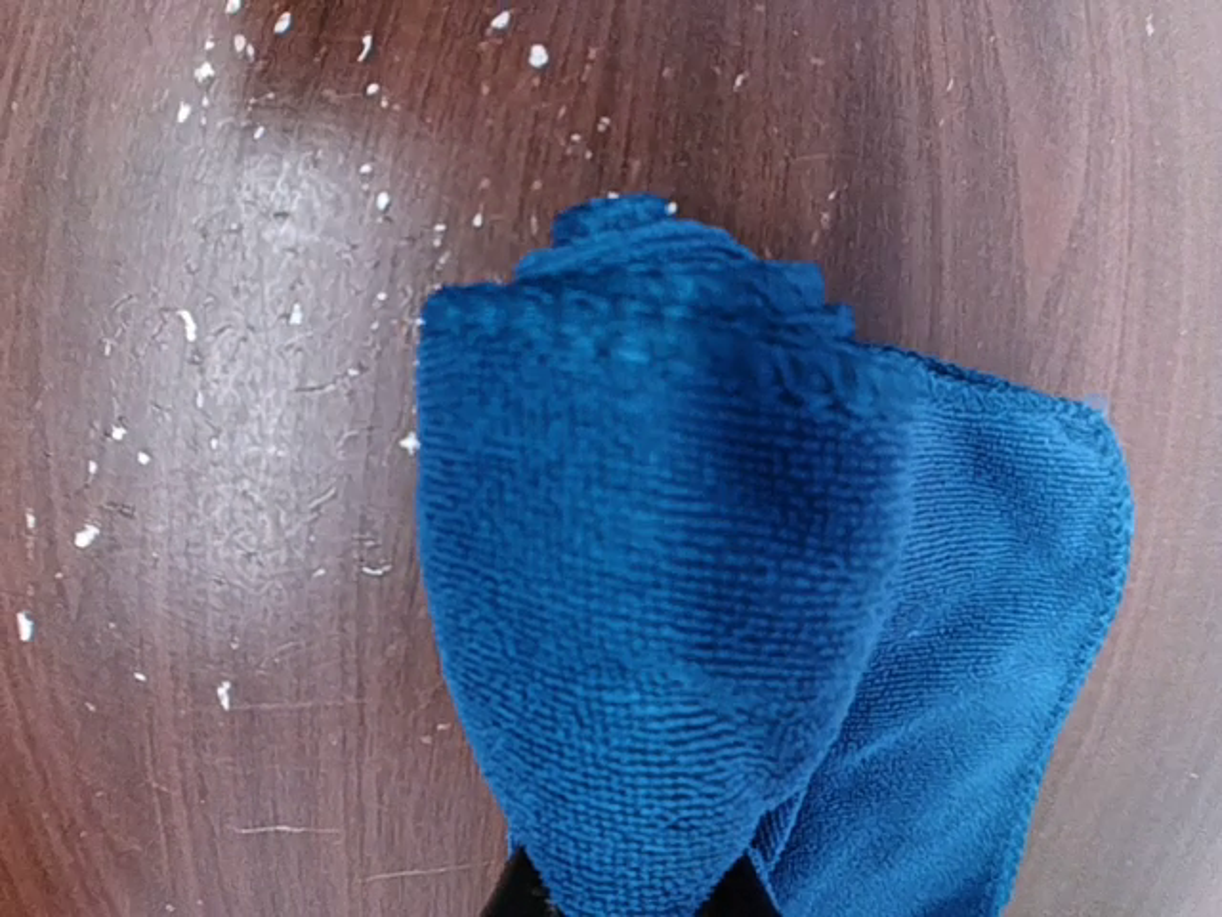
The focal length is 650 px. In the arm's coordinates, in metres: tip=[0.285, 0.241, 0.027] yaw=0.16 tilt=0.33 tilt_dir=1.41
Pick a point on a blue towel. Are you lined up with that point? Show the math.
Blue towel: at (774, 577)
Going straight down, the gripper lands at: (618, 741)
Gap right in the picture ~ 0.008 m
Gap up in the picture ~ 0.046 m
Picture right, in the arm's axes = (cos(yaw), sin(yaw)) = (cos(0.16), sin(0.16)) = (0.987, 0.159)
Picture up, in the arm's axes = (-sin(yaw), cos(yaw)) = (-0.159, 0.987)
Move = gap right * picture right + gap up * picture up = 0.008 * (0.987, 0.159) + 0.046 * (-0.159, 0.987) = (0.001, 0.047) m
New position = tip + move = (0.285, 0.241) + (0.001, 0.047) = (0.286, 0.288) m
Length of the move = sqrt(0.001**2 + 0.047**2) = 0.047 m
Lined up (within 0.02 m)? 0.047 >= 0.02, so no
